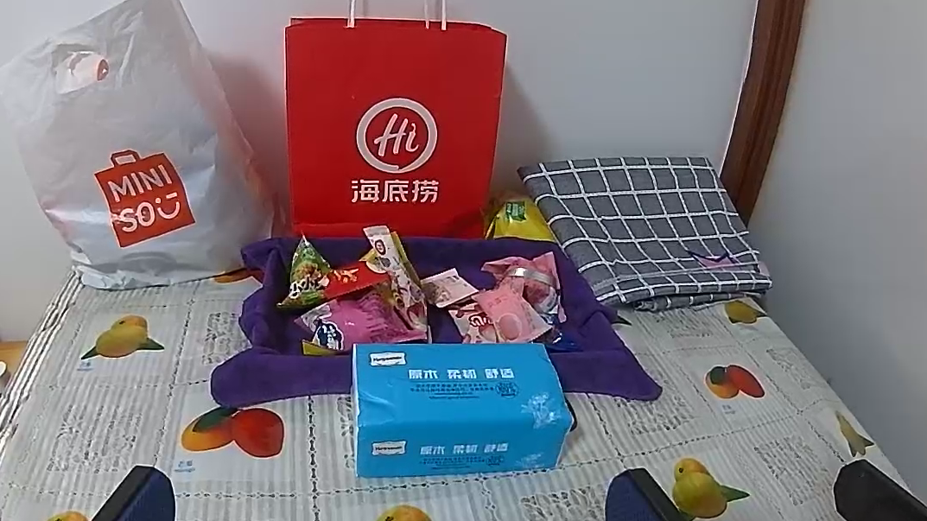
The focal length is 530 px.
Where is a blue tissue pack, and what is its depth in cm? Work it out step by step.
Position in the image: (434, 406)
Opposite edges: (355, 411), (567, 404)
Size in the image = √((567 - 355)² + (411 - 404)²) = 212 px
True size ≈ 15.1 cm
Depth = focal length · true size / size in the image = 530 · 15.1 / 212 = 37.8 cm
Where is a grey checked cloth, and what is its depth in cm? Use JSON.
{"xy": [656, 234], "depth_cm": 63.4}
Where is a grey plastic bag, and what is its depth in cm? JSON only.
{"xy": [137, 156], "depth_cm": 46.1}
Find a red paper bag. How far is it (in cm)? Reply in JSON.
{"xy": [391, 113], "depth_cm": 51.6}
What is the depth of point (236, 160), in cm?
51.8
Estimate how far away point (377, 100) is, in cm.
50.7
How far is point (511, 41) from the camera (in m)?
0.591
